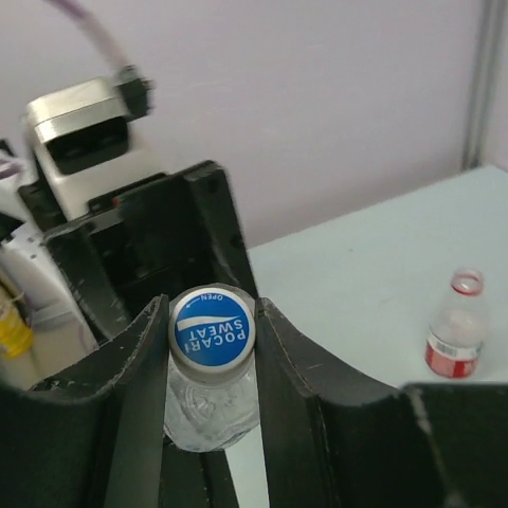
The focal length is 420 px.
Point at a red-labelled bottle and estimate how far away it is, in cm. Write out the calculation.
Pixel: (459, 327)
Edge pixels: (437, 314), (488, 334)
Size in pixels = sqrt((488 - 437)**2 + (334 - 314)**2) = 55 px
Actual size ~ 6.2 cm
Depth = focal length * actual size / size in pixels = 420 * 6.2 / 55 = 47.3 cm
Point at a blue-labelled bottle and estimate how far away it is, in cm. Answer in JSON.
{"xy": [210, 328], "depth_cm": 10.8}
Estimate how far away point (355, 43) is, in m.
0.721
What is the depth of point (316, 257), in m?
0.790
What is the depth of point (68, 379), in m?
0.078
